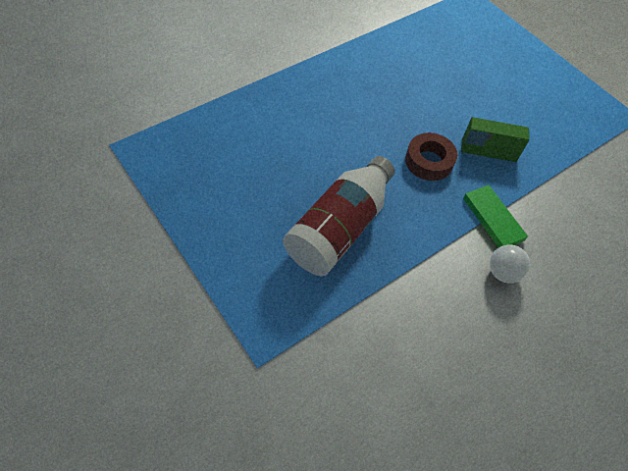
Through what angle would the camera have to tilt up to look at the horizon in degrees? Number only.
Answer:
58
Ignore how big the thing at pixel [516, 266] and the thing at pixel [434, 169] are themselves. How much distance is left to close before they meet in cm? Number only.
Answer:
11
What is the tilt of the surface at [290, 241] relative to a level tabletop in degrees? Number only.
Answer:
90
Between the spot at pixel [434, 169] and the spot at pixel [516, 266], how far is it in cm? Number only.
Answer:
15
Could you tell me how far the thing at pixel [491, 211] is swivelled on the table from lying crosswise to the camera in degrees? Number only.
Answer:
65
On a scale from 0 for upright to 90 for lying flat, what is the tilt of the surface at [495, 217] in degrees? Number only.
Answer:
90
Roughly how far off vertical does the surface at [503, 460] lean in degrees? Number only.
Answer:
90
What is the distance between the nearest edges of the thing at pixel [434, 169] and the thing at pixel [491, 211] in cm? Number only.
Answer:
3
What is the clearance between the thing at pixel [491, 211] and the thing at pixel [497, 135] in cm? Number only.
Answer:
5
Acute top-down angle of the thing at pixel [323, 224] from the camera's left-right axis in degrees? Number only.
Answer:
53
